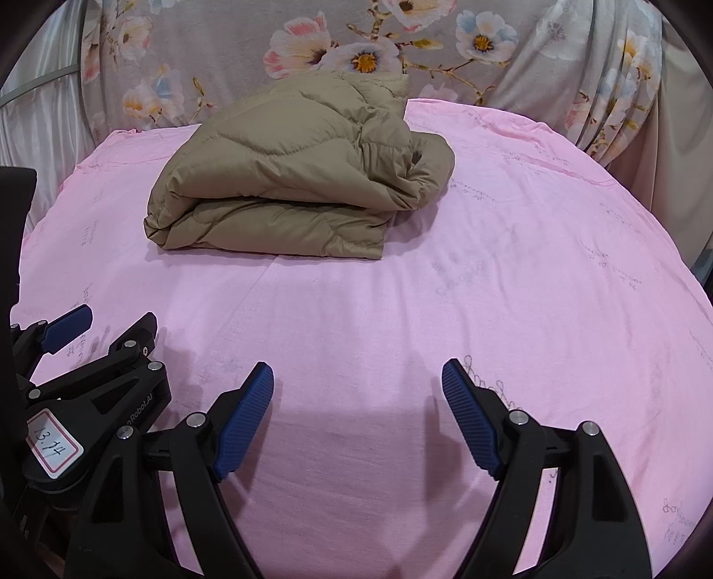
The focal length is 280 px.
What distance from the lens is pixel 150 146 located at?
0.487 m

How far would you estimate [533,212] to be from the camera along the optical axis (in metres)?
0.263

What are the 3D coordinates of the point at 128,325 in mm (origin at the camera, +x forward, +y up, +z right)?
(153, -27, -171)

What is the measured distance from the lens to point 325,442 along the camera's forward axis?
111 mm

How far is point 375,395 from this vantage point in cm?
12.8

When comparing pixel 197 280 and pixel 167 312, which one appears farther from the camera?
pixel 197 280

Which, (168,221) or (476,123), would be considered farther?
(476,123)

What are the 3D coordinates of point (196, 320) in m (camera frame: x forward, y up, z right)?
(0.160, -0.021, -0.106)

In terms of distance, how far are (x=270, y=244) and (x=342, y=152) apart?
8.4cm

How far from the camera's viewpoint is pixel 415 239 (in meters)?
0.219

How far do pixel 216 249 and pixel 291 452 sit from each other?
6.98 inches

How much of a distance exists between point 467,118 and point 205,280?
0.670m

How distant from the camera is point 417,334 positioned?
15.4 centimetres

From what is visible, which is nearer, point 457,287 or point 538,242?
point 457,287

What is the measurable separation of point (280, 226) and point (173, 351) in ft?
0.367

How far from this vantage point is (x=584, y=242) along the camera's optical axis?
0.228m

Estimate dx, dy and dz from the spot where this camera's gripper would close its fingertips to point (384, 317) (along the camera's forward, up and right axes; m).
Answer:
(0.034, 0.020, 0.016)

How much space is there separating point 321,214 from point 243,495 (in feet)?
0.581

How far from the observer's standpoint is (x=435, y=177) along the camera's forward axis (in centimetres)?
18.8

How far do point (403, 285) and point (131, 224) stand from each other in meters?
0.348

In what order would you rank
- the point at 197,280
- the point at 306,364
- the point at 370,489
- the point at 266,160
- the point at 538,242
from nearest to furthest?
the point at 370,489
the point at 306,364
the point at 266,160
the point at 197,280
the point at 538,242

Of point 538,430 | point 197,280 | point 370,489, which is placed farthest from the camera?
point 197,280

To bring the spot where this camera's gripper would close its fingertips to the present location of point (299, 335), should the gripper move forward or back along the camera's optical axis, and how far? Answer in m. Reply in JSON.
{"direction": "forward", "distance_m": 0.025}

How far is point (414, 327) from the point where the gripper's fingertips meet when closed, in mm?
46

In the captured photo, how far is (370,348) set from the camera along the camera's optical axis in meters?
0.148

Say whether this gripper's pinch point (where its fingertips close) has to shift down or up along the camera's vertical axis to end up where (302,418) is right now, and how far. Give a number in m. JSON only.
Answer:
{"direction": "down", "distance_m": 0.025}

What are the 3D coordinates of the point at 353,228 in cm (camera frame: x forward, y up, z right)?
(19.1, 4.3, -0.2)
